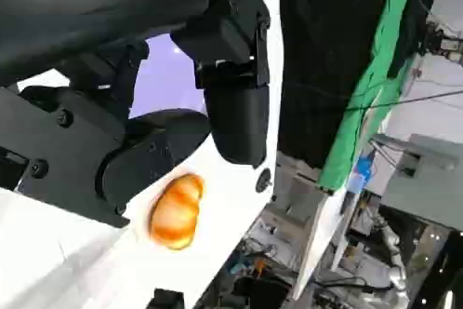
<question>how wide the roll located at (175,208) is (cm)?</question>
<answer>5.9 cm</answer>
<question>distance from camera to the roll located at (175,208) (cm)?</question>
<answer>45.6 cm</answer>
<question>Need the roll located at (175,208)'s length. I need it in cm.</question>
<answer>9.1 cm</answer>
